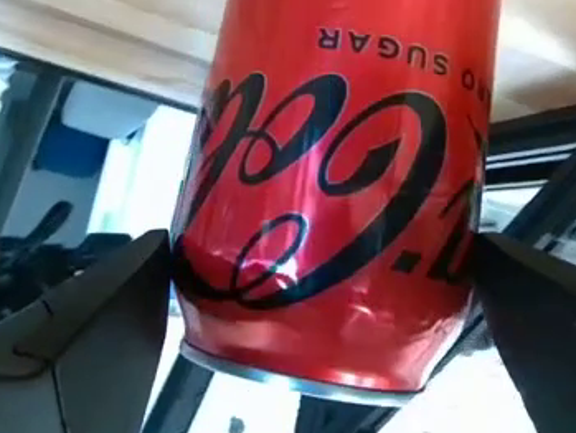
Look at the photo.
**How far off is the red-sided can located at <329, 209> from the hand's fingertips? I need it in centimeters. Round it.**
2 centimeters.

